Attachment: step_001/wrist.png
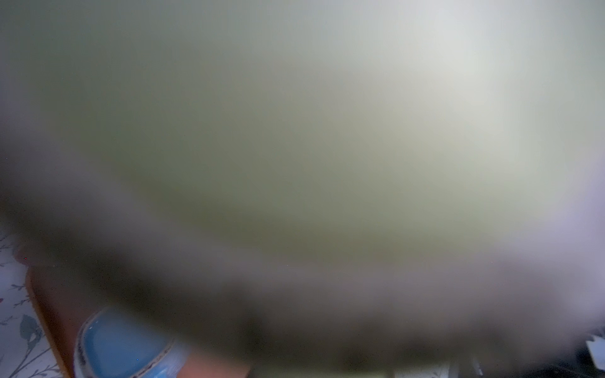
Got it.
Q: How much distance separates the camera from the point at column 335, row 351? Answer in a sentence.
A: The point at column 335, row 351 appears at a camera distance of 98 mm.
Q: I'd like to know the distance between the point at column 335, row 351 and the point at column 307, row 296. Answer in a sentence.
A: Measured in 3D, the distance from the point at column 335, row 351 to the point at column 307, row 296 is 29 mm.
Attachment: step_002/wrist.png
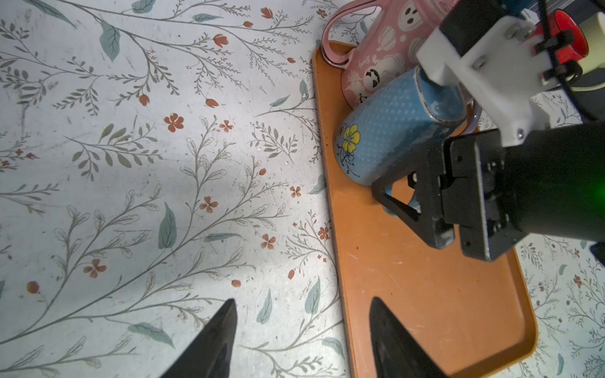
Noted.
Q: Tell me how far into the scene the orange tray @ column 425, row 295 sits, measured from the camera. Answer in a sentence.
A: From where the picture was taken, the orange tray @ column 425, row 295 is about 238 mm away.
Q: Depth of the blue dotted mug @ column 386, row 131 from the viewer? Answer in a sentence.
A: The estimated depth of the blue dotted mug @ column 386, row 131 from the camera is 177 mm.
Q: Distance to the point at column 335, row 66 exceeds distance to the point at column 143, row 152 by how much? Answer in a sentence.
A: The depth offset of the point at column 335, row 66 relative to the point at column 143, row 152 is 90 mm.
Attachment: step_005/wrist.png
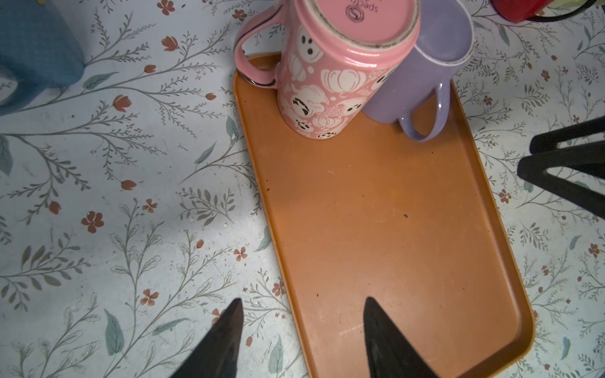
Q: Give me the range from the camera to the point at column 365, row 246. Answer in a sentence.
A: The distance between the camera and the point at column 365, row 246 comes out to 229 mm.
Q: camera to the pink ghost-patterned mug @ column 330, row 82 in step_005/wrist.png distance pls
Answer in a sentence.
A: From where the picture was taken, the pink ghost-patterned mug @ column 330, row 82 in step_005/wrist.png is about 142 mm away.
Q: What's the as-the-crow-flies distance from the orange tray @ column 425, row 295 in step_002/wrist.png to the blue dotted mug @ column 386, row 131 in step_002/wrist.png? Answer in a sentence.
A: distance from the orange tray @ column 425, row 295 in step_002/wrist.png to the blue dotted mug @ column 386, row 131 in step_002/wrist.png is roughly 181 mm
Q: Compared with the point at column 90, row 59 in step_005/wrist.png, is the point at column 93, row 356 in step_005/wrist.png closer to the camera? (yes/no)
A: Yes
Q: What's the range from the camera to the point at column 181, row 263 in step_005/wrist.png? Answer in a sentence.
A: The scene depth at the point at column 181, row 263 in step_005/wrist.png is 196 mm.
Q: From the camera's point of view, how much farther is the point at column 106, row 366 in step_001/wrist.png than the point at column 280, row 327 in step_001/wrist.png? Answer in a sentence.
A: The range offset of the point at column 106, row 366 in step_001/wrist.png beyond the point at column 280, row 327 in step_001/wrist.png is 31 mm.
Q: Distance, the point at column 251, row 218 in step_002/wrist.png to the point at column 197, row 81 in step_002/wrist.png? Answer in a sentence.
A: The Euclidean distance from the point at column 251, row 218 in step_002/wrist.png to the point at column 197, row 81 in step_002/wrist.png measures 140 mm.
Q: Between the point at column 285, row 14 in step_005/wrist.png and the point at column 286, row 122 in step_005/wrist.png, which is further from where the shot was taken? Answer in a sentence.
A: From the camera's viewpoint, the farther of the point at column 286, row 122 in step_005/wrist.png and the point at column 285, row 14 in step_005/wrist.png is the point at column 286, row 122 in step_005/wrist.png.
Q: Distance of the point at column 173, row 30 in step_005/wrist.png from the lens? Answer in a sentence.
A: The camera is separated from the point at column 173, row 30 in step_005/wrist.png by 221 mm.
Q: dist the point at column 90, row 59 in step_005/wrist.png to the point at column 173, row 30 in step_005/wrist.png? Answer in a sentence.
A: The point at column 173, row 30 in step_005/wrist.png lies at a distance from the point at column 90, row 59 in step_005/wrist.png of about 81 mm.
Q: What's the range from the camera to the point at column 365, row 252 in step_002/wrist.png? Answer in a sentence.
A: Measured from the camera, the point at column 365, row 252 in step_002/wrist.png is 226 mm away.
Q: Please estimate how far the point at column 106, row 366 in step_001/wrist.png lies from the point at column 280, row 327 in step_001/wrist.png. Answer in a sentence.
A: Measured point to point, the point at column 106, row 366 in step_001/wrist.png and the point at column 280, row 327 in step_001/wrist.png are 119 mm apart.
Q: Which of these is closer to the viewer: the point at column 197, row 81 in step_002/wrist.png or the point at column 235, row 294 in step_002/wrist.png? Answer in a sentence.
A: The nearer to the camera, of the point at column 197, row 81 in step_002/wrist.png and the point at column 235, row 294 in step_002/wrist.png, is the point at column 235, row 294 in step_002/wrist.png.
